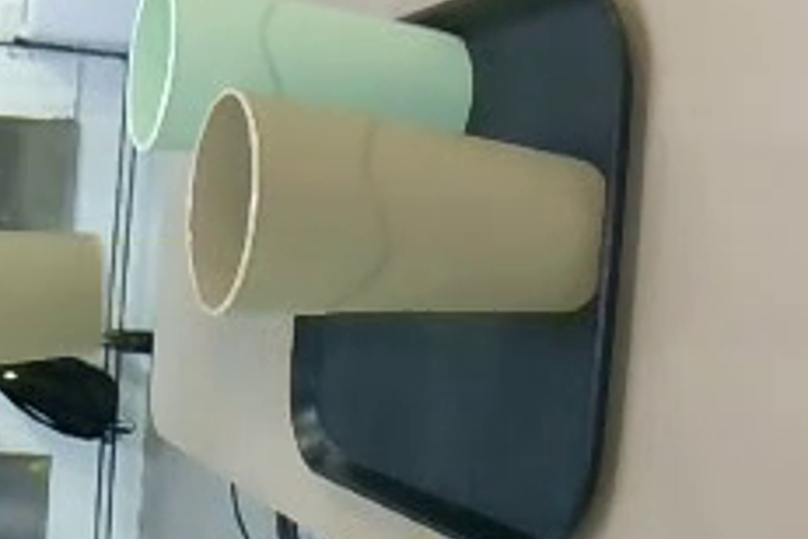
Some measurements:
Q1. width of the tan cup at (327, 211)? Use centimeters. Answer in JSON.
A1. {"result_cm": 7.0}

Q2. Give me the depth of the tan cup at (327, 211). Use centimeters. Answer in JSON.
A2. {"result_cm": 44.0}

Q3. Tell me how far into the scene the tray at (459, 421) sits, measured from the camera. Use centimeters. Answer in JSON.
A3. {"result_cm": 61.8}

